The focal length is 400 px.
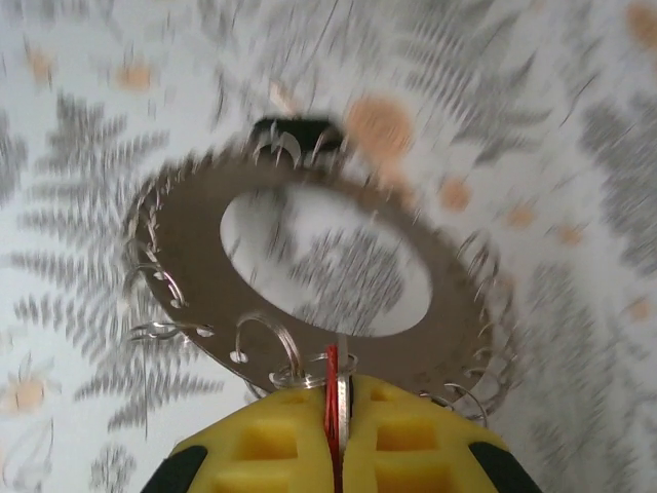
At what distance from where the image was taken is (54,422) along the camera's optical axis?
165 millimetres

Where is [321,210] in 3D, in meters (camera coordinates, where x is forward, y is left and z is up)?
(0.210, 0.005, 0.019)

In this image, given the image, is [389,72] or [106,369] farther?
[389,72]

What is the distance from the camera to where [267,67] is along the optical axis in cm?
22.0

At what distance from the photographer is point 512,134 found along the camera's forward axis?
0.813 feet

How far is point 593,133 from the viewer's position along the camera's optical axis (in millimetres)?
263

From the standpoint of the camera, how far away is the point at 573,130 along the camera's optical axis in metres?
0.259

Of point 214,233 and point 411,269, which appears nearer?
point 214,233

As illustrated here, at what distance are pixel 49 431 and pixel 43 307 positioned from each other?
52 mm

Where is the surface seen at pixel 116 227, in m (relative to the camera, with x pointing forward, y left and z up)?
(0.186, 0.101, 0.009)

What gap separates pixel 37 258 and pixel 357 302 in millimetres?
149

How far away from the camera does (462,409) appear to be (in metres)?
0.205

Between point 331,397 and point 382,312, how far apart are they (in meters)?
0.132

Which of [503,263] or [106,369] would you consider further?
[503,263]

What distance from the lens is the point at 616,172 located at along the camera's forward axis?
260mm

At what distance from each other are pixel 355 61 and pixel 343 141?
0.053 m

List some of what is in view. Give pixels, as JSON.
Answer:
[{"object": "keyring", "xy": [196, 241]}, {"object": "keys", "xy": [331, 381]}]

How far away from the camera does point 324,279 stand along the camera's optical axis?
20.3 cm
